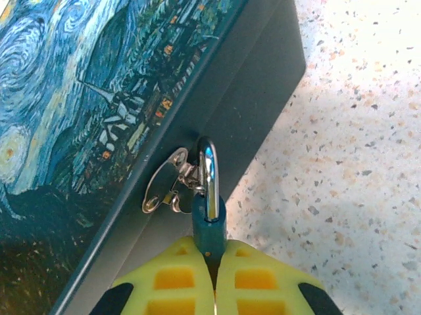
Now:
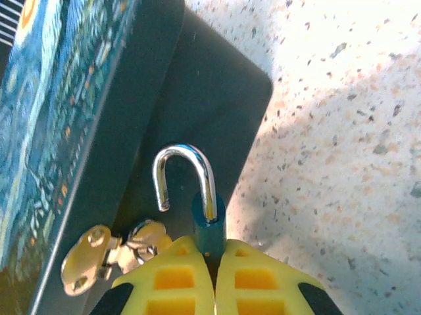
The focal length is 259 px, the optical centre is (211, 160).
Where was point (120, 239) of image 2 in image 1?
moved
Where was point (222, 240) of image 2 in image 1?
on the gripper
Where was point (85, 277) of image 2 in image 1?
moved
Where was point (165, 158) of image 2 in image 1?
moved
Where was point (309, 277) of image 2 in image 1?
on the gripper
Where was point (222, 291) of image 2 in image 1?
on the gripper
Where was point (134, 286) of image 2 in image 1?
on the gripper
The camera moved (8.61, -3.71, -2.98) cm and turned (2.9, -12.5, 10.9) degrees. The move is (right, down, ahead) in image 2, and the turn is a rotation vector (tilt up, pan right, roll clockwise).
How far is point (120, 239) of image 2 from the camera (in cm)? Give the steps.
In image 1: it moved, so can't triangulate
Depth by eye ≈ 7.9 cm
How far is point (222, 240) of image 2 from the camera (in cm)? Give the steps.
In image 1: it moves with the camera, so can't triangulate
Depth by eye ≈ 7.7 cm
